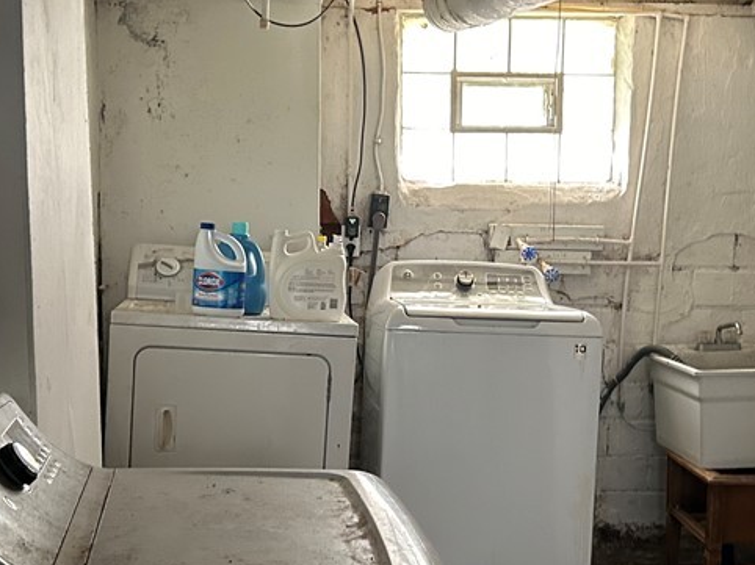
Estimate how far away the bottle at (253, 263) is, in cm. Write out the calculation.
Edge pixels: (243, 221), (259, 316)
Actual size ≈ 29.3 cm
Apparent size = √((259 - 243)² + (316 - 221)²) = 96 px
Focal length ≈ 1200 px
Distance from the camera = focal length · actual size / apparent size = 1200 · 29.3 / 96 = 366.2 cm
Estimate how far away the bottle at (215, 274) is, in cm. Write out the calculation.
Edge pixels: (212, 222), (206, 313)
Actual size ≈ 27.9 cm
Apparent size = √((212 - 206)² + (313 - 222)²) = 91 px
Distance from the camera = focal length · actual size / apparent size = 1200 · 27.9 / 91 = 367.9 cm
